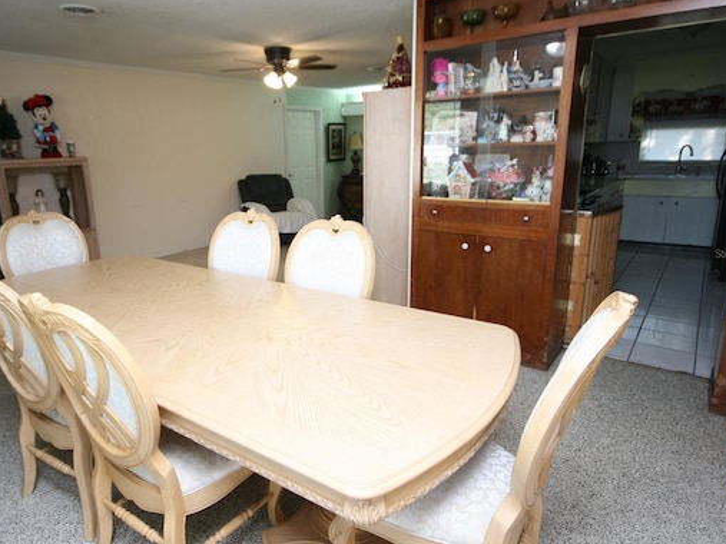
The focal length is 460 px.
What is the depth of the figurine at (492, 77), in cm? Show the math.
Edge pixels: (493, 57), (492, 93)
Physical span ~ 21.2 cm
Span in the image = sqrt((493 - 492)**2 + (93 - 57)**2) = 36 px
Depth = focal length * physical span / span in the image = 460 * 21.2 / 36 = 270.9 cm
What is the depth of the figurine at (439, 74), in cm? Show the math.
Edge pixels: (440, 56), (438, 96)
Physical span ~ 24.4 cm
Span in the image = sqrt((440 - 438)**2 + (96 - 56)**2) = 40 px
Depth = focal length * physical span / span in the image = 460 * 24.4 / 40 = 280.6 cm
